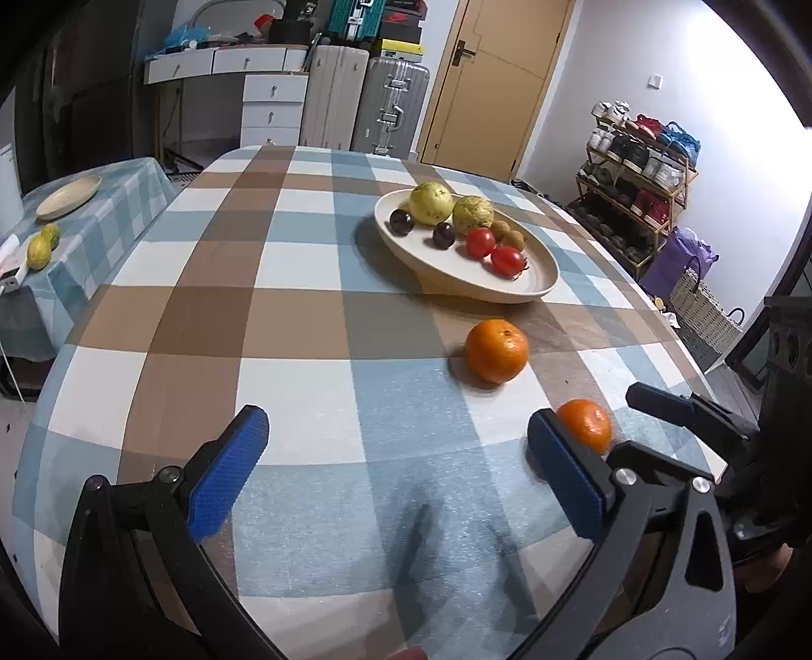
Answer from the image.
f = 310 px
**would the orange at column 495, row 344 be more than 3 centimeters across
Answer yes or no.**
yes

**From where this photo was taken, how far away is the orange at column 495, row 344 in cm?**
20.7 centimeters

